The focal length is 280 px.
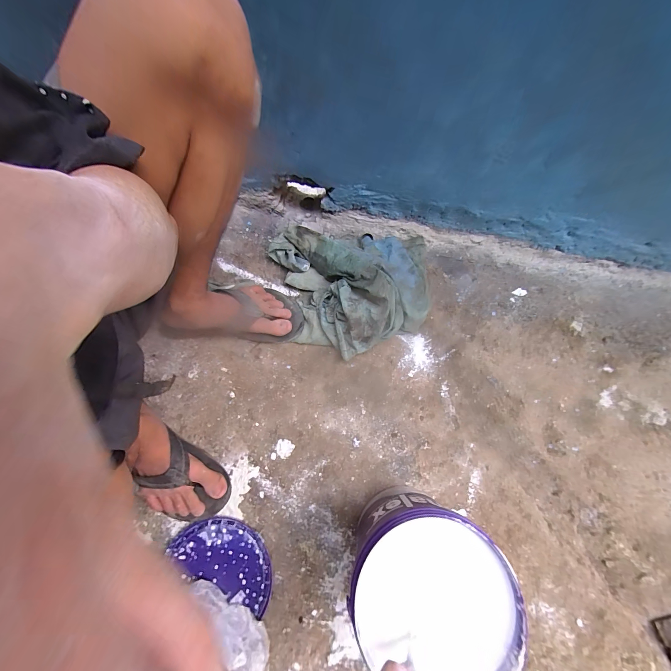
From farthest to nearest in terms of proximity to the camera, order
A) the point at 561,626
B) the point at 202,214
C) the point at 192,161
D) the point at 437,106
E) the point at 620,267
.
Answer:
the point at 620,267, the point at 561,626, the point at 437,106, the point at 202,214, the point at 192,161

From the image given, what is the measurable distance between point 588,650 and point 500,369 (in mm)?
453

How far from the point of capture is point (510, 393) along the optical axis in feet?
1.81

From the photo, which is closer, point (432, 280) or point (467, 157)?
point (467, 157)

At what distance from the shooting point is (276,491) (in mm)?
490

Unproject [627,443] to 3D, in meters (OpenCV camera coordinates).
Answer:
(0.542, 0.200, 0.527)

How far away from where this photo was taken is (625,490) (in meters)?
0.51

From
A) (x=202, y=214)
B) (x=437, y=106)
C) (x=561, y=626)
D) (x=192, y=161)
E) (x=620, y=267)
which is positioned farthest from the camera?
(x=620, y=267)

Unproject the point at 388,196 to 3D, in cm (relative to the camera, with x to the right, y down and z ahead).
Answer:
(10.9, -28.5, 58.2)

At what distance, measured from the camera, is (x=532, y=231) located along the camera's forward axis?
59.5 centimetres

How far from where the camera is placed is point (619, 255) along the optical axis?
602mm

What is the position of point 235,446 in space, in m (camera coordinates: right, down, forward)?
(-0.181, 0.201, 0.512)

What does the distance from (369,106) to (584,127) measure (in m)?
0.32

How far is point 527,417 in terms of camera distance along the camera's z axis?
0.54m

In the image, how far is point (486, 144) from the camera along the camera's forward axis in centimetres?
45.8

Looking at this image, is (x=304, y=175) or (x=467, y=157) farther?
(x=304, y=175)

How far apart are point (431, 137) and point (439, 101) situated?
70 millimetres

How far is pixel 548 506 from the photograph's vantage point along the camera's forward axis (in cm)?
51.3

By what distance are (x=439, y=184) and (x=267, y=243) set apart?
378 millimetres

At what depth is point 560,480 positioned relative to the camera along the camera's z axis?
515 millimetres

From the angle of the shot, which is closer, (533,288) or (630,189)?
(630,189)

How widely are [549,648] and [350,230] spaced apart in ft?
2.72

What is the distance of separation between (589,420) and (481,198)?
471 mm
